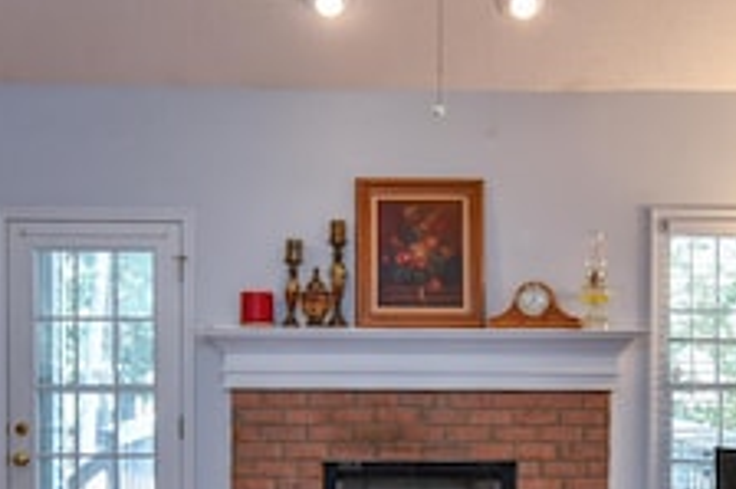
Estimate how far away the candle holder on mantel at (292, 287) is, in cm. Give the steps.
Edges: (294, 236), (291, 326)
True size ≈ 41.4 cm
Apparent size = √((294 - 291)² + (326 - 236)²) = 90 px
Focal length ≈ 940 px
Depth = focal length × true size / apparent size = 940 × 41.4 / 90 = 432.4 cm
